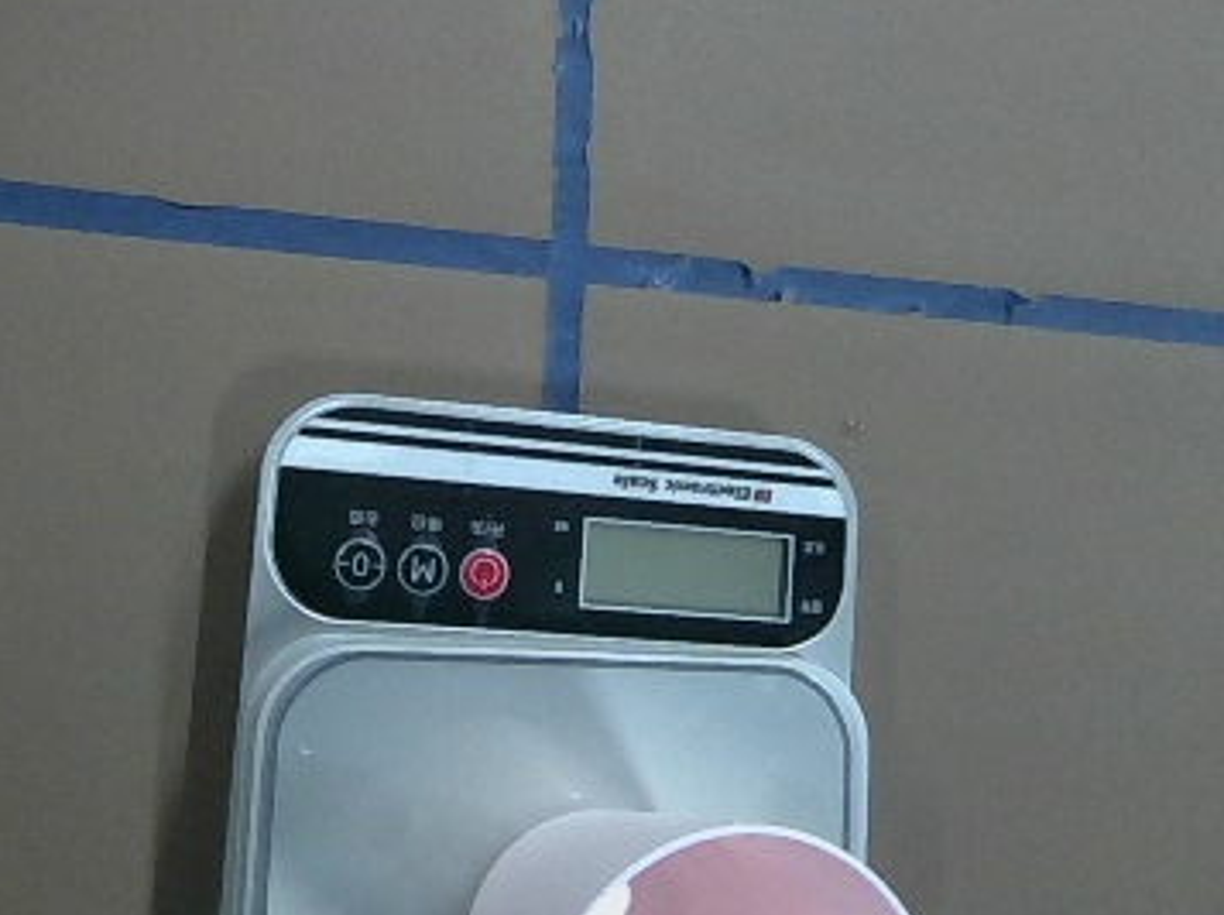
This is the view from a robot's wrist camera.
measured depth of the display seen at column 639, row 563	38.3 cm.
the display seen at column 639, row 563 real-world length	5.2 cm.
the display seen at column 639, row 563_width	2.1 cm.
